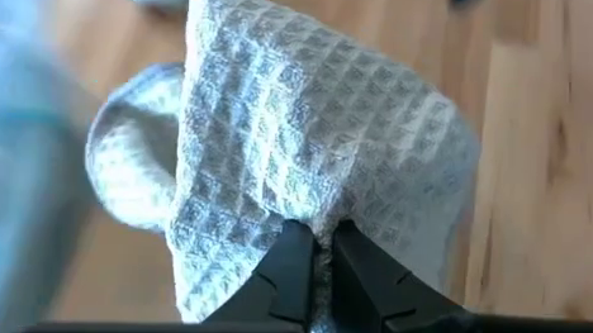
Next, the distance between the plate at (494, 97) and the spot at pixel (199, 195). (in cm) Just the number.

Not in the image

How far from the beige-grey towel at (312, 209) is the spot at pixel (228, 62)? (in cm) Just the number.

4.8

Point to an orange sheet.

Not visible

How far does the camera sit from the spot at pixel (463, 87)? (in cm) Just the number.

29.6

